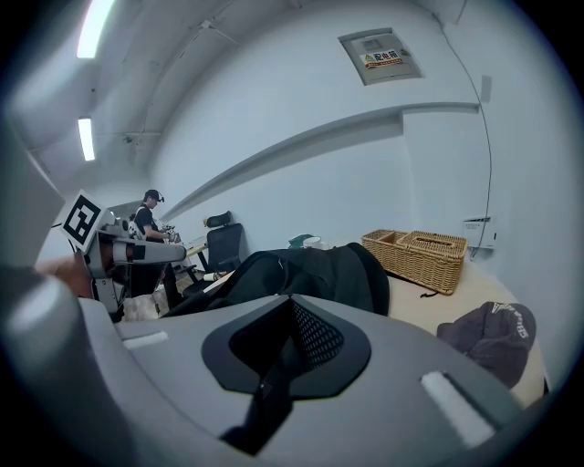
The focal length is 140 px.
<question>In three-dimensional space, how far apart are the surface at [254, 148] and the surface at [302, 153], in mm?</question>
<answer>415 millimetres</answer>
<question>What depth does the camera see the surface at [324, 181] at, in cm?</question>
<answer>103.8 centimetres</answer>
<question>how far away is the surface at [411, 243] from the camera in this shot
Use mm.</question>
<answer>298 millimetres</answer>
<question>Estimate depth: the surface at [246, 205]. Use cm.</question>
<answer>145.0 centimetres</answer>
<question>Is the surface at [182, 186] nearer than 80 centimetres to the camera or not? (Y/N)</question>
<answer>N</answer>
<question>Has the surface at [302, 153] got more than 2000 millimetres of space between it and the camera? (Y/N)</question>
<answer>N</answer>
